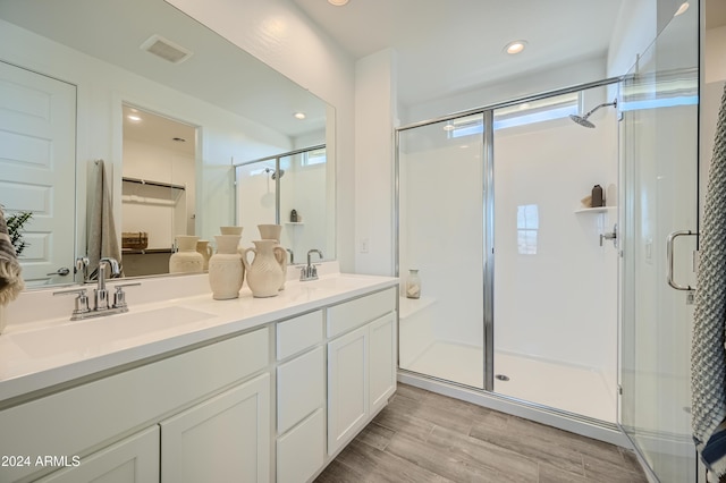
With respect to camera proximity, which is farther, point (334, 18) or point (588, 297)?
point (588, 297)

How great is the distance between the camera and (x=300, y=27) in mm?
1935

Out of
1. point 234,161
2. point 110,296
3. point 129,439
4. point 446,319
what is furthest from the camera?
point 446,319

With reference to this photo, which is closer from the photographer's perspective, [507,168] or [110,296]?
[110,296]

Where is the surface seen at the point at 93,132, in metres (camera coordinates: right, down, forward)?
(-1.04, -0.42, 1.08)

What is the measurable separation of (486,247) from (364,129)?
1.40 metres

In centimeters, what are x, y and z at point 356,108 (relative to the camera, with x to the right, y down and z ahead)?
(-6, -118, 247)

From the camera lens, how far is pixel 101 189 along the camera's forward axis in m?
1.10

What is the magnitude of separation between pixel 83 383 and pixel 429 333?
2688mm

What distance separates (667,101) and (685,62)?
0.16 m

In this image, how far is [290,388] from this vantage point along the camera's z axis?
44.0 inches

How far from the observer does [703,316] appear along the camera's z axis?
67 cm

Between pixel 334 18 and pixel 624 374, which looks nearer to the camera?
pixel 624 374

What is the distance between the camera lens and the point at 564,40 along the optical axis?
7.22ft

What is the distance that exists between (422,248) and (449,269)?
0.36 m

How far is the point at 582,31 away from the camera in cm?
211

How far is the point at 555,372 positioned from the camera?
2.48 m

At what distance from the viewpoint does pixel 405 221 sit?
9.05 feet

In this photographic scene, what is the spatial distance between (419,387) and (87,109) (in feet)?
8.30

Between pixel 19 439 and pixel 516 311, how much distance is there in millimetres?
3177

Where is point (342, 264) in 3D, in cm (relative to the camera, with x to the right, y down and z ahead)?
(-17, 19, 233)

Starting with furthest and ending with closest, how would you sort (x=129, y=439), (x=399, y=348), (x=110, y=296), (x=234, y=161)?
(x=399, y=348) → (x=234, y=161) → (x=110, y=296) → (x=129, y=439)

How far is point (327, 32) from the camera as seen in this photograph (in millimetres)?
2145
